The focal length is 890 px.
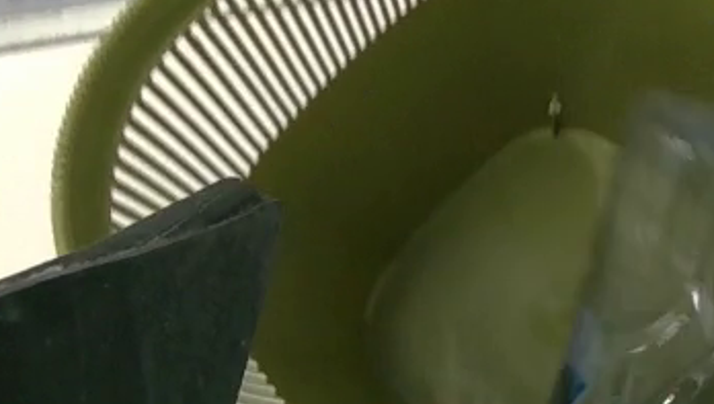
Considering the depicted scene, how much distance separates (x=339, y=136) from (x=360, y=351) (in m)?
0.164

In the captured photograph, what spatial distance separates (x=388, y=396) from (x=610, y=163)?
0.182 m

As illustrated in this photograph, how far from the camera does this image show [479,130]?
487mm

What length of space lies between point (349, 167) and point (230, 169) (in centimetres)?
9.6

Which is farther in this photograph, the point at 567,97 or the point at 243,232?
the point at 567,97

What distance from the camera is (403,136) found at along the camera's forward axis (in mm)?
423

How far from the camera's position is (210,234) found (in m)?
0.129

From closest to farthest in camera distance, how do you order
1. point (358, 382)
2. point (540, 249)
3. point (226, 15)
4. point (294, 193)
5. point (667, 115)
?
point (226, 15) → point (294, 193) → point (667, 115) → point (358, 382) → point (540, 249)

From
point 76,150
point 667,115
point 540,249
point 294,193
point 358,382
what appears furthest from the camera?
point 540,249

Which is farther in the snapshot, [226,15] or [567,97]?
[567,97]

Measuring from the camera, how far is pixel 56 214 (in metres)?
0.242

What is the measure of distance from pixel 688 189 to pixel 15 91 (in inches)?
16.70

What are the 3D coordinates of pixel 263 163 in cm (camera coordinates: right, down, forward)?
(-3.1, -1.4, 32.3)

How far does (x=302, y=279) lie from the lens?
39.7 centimetres

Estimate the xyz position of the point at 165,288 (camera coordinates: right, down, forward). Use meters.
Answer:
(-0.022, 0.010, 0.115)

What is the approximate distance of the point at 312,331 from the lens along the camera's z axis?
41.3cm

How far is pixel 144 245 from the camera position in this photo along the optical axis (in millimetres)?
115

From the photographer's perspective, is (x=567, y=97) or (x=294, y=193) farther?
(x=567, y=97)

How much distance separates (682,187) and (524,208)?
12.9 centimetres

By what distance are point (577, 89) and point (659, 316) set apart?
5.42 inches

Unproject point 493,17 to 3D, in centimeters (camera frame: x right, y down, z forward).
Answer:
(6.2, -8.4, 39.7)

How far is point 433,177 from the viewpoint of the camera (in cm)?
49.1

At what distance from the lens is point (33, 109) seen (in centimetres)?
59.7
